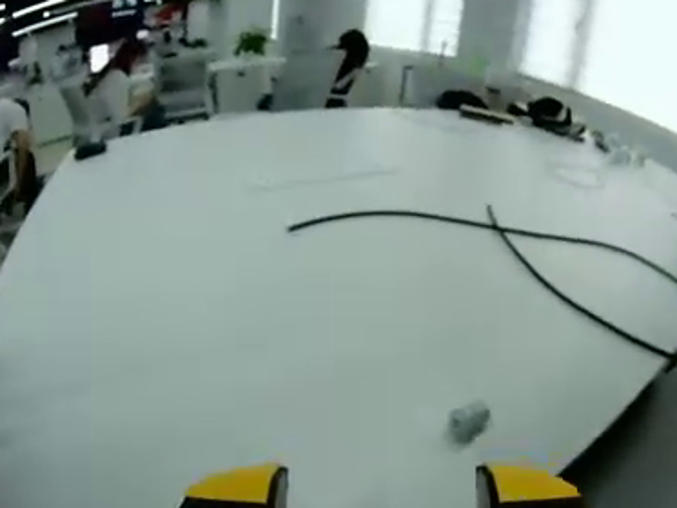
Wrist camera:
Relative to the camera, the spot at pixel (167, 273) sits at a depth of 16.6 inches.
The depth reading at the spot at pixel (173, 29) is 188.4 inches.
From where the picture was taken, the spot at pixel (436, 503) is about 8.2 inches away.
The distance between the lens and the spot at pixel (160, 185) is 25.5 inches.
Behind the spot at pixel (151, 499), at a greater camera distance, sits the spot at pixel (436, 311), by 7.1 inches.
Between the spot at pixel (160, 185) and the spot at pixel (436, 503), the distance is 25.9 inches.
